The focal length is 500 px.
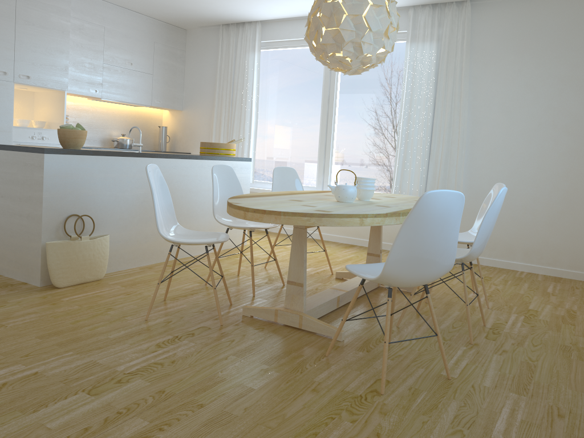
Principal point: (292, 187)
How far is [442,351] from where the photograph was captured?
2382 mm

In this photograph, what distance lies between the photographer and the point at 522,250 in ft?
16.5

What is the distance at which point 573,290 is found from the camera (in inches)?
172

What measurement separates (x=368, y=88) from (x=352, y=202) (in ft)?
9.90

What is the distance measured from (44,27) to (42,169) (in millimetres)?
2509

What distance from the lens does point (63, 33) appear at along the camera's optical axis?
5387 mm

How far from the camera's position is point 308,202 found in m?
3.05

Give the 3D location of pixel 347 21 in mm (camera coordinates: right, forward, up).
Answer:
(349, 3169, 1041)

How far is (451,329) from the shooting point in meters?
3.10

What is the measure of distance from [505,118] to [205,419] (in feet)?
14.2

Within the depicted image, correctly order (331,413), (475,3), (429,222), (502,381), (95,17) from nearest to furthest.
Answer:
(331,413)
(429,222)
(502,381)
(475,3)
(95,17)

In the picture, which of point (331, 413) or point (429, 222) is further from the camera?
point (429, 222)

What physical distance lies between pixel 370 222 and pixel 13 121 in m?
4.65

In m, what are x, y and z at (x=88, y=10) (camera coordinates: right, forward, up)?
(-2.36, 5.84, 2.04)

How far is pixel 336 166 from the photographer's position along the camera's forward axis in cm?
617

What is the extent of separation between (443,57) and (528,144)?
125 cm

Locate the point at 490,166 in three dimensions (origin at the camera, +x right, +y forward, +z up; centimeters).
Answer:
(203, 518, 21)

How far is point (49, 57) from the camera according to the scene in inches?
208

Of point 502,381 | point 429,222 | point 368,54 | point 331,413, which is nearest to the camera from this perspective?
point 331,413

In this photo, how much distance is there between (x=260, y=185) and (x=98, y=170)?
312cm

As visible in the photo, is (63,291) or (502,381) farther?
(63,291)

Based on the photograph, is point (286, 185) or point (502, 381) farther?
point (286, 185)

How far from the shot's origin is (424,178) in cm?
540
